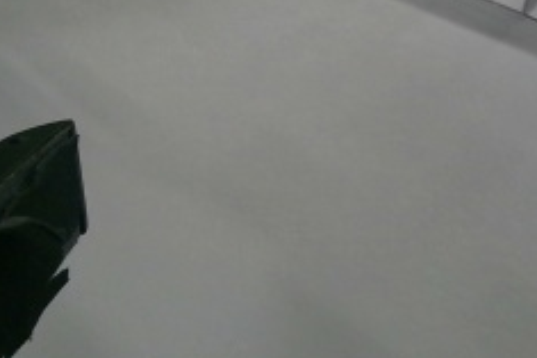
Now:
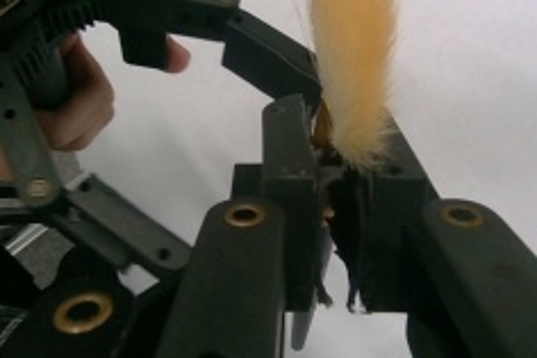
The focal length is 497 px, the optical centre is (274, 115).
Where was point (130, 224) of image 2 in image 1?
moved
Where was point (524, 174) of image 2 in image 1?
[219, 33]
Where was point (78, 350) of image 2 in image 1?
on the gripper
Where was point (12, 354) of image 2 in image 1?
on the gripper
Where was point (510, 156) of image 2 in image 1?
[212, 22]
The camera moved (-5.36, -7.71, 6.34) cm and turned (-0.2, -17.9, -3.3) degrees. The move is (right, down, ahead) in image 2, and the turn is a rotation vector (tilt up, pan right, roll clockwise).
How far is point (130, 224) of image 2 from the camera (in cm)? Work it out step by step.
In image 1: it moved, so can't triangulate
Depth by eye ≈ 12.1 cm
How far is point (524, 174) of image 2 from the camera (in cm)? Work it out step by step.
In image 1: (219, 33)
Lens distortion: small
Corrected for the turn = (219, 33) rotated by (0.2, 17.9, 3.3) degrees = (381, 31)
Disparity in x = 381 − 524 = -143 px
Pixels from centre = 381 − 274 = 107 px
Depth = (focal length × move right − pixels from centre × move ahead) ÷ disparity = (497 × (-5.36) − 107 × 6.34) ÷ (-143) = (-2663.92 − 678.38) ÷ (-143) = -3342.3 ÷ (-143) = 23.4 cm
